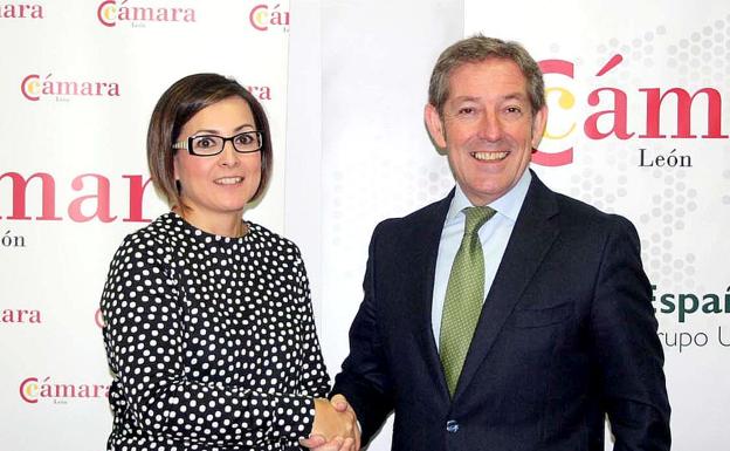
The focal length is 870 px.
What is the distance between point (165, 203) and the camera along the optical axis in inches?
141

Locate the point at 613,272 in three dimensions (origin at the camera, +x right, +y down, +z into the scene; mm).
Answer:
(691, 130, 2428)

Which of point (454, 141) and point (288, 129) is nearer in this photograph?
point (454, 141)

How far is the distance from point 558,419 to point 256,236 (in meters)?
1.06

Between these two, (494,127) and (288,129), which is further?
(288,129)

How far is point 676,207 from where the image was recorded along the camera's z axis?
11.8 ft

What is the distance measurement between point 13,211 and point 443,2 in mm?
1946

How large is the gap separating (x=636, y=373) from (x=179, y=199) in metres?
1.40

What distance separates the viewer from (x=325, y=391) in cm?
282

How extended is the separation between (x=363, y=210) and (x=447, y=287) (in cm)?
107

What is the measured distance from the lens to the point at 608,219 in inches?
98.2

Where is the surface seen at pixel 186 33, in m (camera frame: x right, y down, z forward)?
(-0.72, -0.78, 3.53)

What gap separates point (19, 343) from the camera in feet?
11.6

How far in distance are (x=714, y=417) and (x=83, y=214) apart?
2716 millimetres

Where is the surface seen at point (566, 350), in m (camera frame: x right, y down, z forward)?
(0.57, 0.35, 2.45)

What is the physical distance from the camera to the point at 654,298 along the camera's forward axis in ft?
11.8

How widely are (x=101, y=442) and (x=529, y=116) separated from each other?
7.19 feet

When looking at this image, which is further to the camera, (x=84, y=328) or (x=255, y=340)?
(x=84, y=328)

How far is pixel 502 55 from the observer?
2.68 metres

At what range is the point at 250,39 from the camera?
3.53m

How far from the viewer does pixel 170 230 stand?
2.52 m
